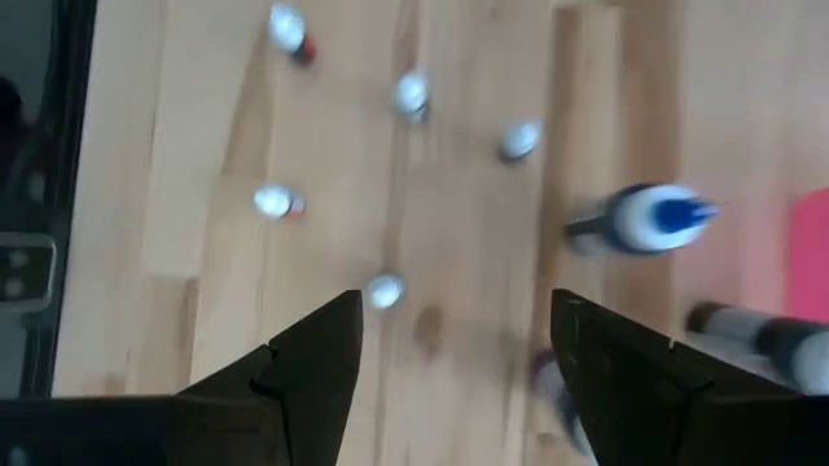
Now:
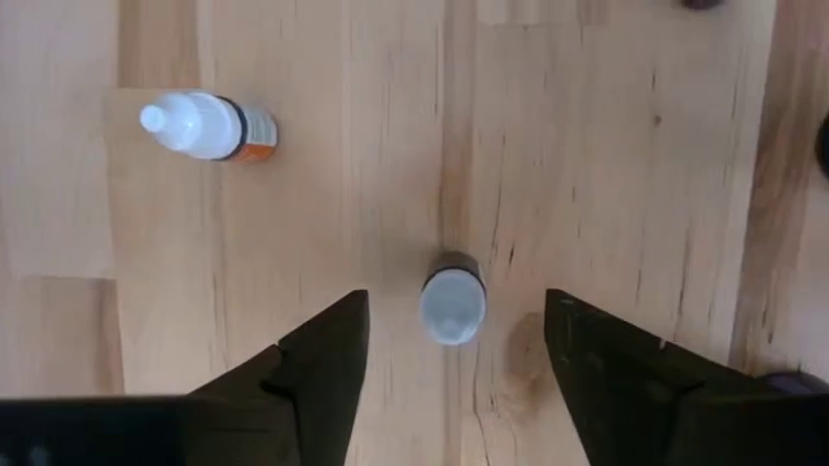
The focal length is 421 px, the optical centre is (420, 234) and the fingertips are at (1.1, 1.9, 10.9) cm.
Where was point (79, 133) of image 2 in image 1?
[196, 196]
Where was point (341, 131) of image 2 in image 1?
[337, 208]
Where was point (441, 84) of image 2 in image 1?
[389, 190]
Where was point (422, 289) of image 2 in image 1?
[370, 282]
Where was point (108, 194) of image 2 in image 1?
[206, 230]
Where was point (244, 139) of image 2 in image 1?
[290, 208]
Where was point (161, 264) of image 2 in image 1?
[229, 270]
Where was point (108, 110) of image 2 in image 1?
[214, 185]
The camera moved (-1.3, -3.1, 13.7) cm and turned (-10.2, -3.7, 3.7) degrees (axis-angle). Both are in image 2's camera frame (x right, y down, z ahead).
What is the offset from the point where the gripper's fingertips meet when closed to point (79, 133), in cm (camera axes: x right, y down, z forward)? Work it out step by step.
Same point in image 1: (196, 196)
Lens distortion: small
With the camera's turn undone = (196, 196) rotated by (10.2, 3.7, -3.7) degrees = (220, 135)
Disparity in x = 220 − 79 = 141 px
Pixels from centre = 220 − 420 = -200 px
Depth = (focal length × move right − pixels from centre × move ahead) ÷ disparity = (421 × (-1.3) − (-200) × 13.7) ÷ 141 = (-547.3 − (-2740)) ÷ 141 = 2192.7 ÷ 141 = 15.6 cm
Right of the camera ≈ -12.9 cm
Down from the camera ≈ -3.8 cm
From the fingertips = (right, down, depth) − fingertips = (-12.9, -3.8, 15.6) − (1.1, 1.9, 10.9) = (-14.0, -5.7, 4.7) cm
Between the fingers? no
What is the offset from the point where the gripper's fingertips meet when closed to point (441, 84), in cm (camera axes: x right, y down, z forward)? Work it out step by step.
Same point in image 1: (389, 190)
Lens distortion: small
With the camera's turn undone = (389, 190) rotated by (10.2, 3.7, -3.7) degrees = (410, 114)
Disparity in x = 410 − 441 = -31 px
Pixels from centre = 410 − 420 = -10 px
Depth = (focal length × move right − pixels from centre × move ahead) ÷ disparity = (421 × (-1.3) − (-10) × 13.7) ÷ (-31) = (-547.3 − (-137)) ÷ (-31) = -410.3 ÷ (-31) = 13.2 cm
Right of the camera = (x − centre x) × depth ÷ focal length = (441 − 420) × 13.2 ÷ 421 = 0.7 cm
Down from the camera = (y − centre y) × depth ÷ focal length = (84 − 234) × 13.2 ÷ 421 = -4.7 cm
From the fingertips = (right, down, depth) − fingertips = (0.7, -4.7, 13.2) − (1.1, 1.9, 10.9) = (-0.4, -6.6, 2.3) cm
Between the fingers? no
